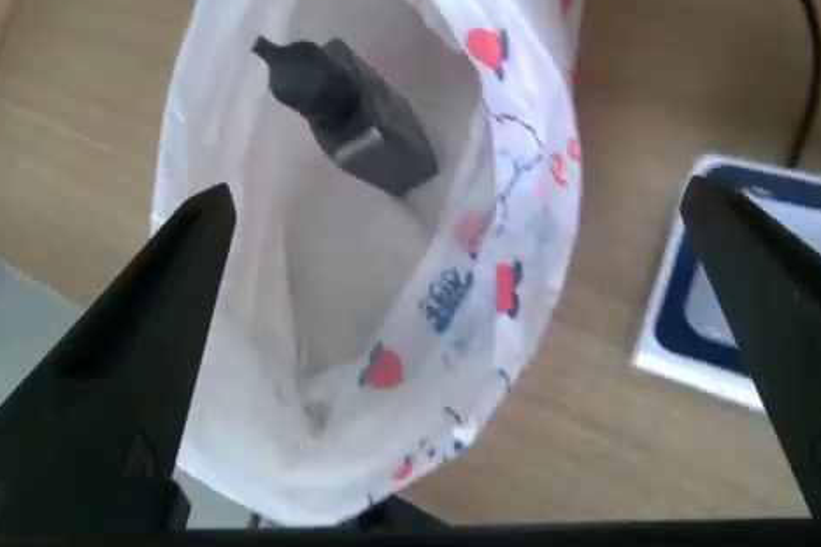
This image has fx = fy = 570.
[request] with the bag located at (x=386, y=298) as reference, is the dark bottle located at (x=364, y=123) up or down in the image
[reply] up
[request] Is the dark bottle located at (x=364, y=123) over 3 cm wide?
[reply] yes
